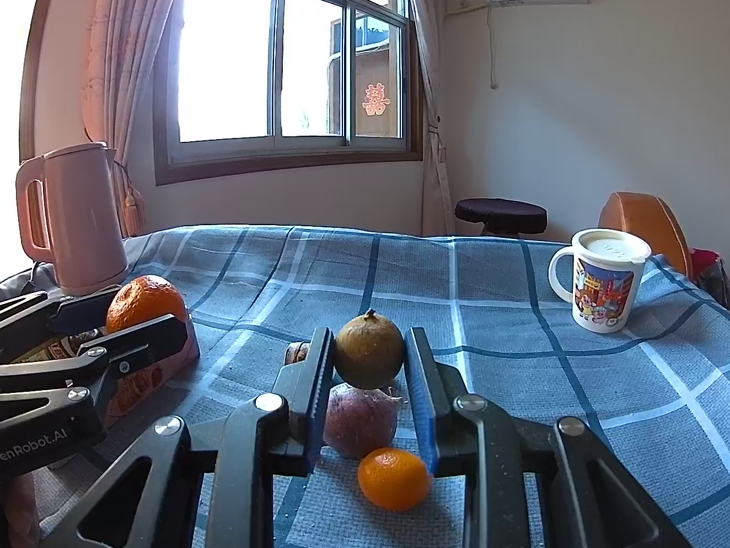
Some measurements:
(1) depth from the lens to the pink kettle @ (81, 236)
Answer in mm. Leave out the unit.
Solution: 382
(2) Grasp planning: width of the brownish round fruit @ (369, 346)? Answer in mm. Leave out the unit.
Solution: 26
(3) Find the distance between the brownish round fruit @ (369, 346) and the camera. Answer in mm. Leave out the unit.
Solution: 110
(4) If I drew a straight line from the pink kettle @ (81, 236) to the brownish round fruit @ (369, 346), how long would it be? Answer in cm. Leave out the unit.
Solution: 51.6
